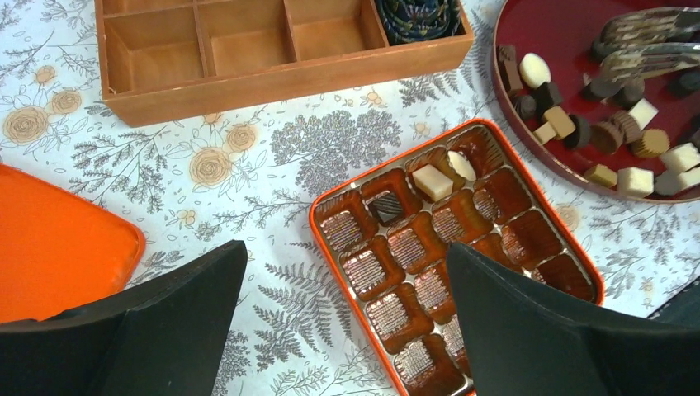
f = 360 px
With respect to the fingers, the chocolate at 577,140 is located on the right.
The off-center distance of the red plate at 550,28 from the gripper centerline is 23.5 cm right.
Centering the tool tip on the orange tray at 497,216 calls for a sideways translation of 13.7 cm right.
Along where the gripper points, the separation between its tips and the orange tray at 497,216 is 11.9 cm.
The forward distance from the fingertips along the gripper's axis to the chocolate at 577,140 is 19.2 cm.
